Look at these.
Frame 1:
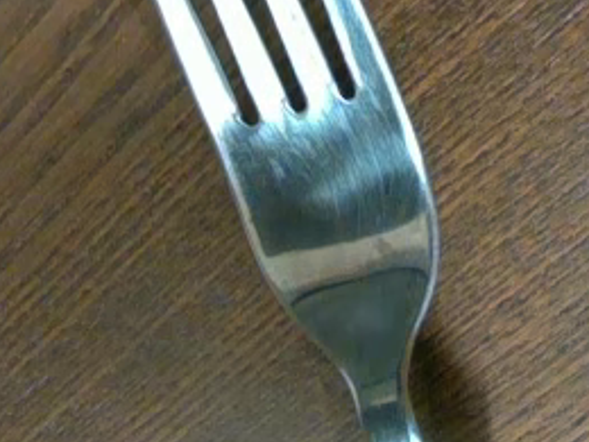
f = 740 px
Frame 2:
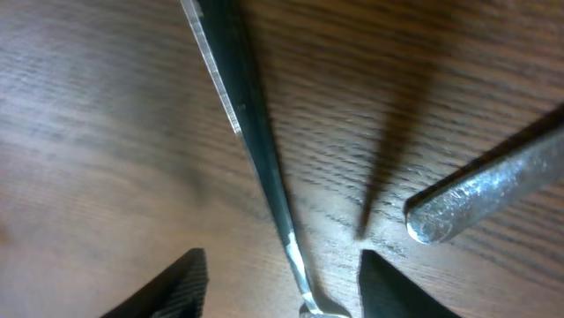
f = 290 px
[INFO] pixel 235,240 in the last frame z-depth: 0.114 m
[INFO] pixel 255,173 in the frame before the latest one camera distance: 0.105 m
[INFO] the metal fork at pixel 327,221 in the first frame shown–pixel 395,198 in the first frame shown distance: 0.010 m
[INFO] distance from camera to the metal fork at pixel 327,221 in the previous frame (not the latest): 0.103 m
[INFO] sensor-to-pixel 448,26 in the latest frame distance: 0.064 m
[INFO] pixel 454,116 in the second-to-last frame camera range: 0.097 m
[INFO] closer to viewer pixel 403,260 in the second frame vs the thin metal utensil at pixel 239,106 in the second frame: the thin metal utensil at pixel 239,106 in the second frame
